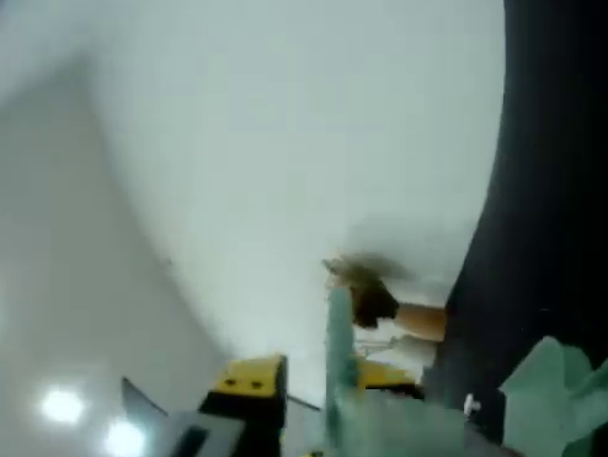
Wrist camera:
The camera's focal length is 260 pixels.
* **point (249,274) depth (from camera):** 0.929 m
* **point (213,319) depth (from camera):** 1.409 m
* **point (383,96) depth (from camera):** 0.400 m
* **point (255,228) depth (from camera):** 0.766 m
